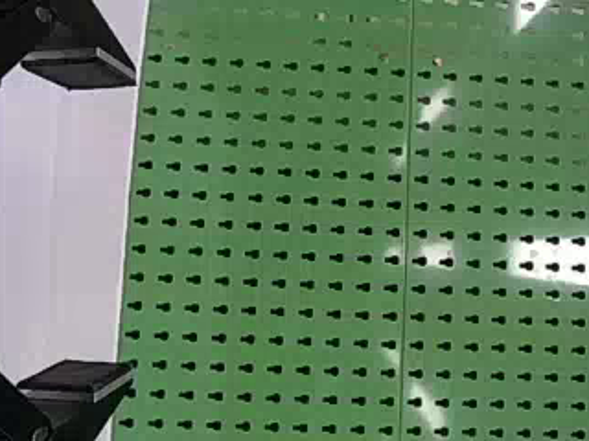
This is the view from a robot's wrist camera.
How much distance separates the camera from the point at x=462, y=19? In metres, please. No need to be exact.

I'd say 0.75 meters.

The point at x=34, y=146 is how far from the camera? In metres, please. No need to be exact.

Depth: 0.58 meters.

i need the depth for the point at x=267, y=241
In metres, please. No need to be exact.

I'd estimate 0.72 meters.

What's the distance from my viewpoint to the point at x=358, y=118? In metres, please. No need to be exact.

About 0.74 meters.

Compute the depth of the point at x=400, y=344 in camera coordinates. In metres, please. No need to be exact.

About 0.70 meters from the camera.

